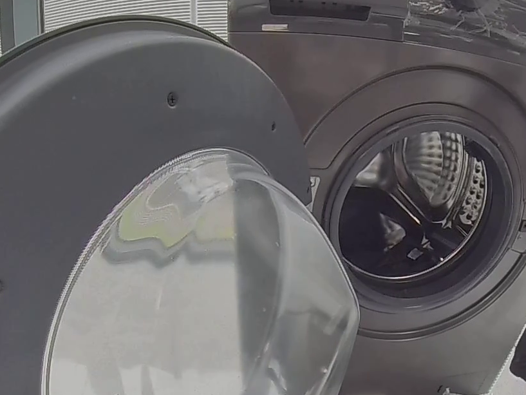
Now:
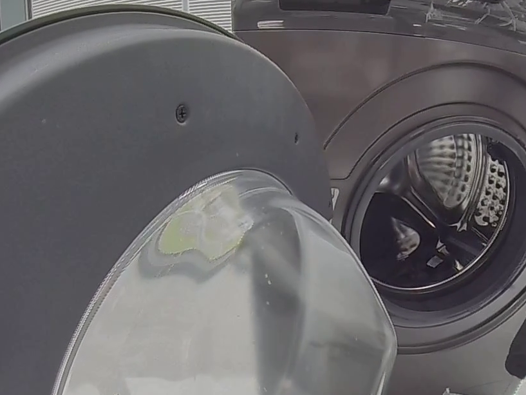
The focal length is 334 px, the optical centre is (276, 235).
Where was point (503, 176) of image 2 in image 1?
[484, 175]
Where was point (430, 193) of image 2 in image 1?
[416, 191]
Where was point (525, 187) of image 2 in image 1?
[499, 184]
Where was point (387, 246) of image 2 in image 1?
[374, 239]
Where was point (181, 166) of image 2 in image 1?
[170, 140]
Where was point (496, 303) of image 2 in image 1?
[470, 294]
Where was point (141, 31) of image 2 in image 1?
[144, 37]
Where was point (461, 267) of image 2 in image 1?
[440, 259]
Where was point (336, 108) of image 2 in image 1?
[319, 104]
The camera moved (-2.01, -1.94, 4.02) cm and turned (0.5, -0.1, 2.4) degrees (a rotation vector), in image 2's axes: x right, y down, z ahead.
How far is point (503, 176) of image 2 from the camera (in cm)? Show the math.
Same point in image 1: (484, 175)
Lens distortion: too large to triangulate
Depth ≈ 47.8 cm
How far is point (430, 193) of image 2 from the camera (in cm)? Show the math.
Same point in image 1: (416, 191)
Lens distortion: too large to triangulate
Depth ≈ 72.4 cm
